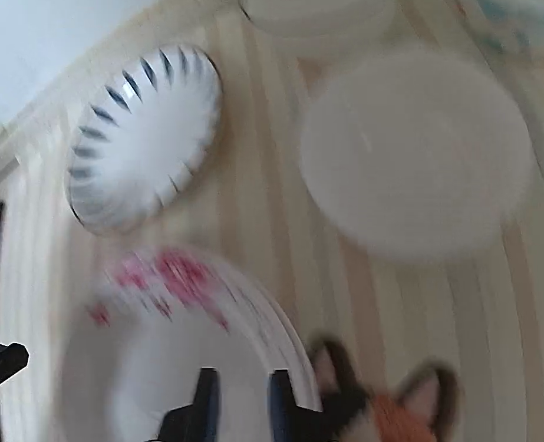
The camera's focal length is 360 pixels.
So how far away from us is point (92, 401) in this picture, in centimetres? It's about 21.1 cm away.
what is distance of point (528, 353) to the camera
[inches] Maybe 5.9 in.
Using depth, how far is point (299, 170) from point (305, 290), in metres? Looks like 0.079 m.
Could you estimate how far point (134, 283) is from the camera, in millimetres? I'd estimate 220 mm.
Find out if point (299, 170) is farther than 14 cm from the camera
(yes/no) Yes.
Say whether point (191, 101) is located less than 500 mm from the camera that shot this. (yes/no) Yes.
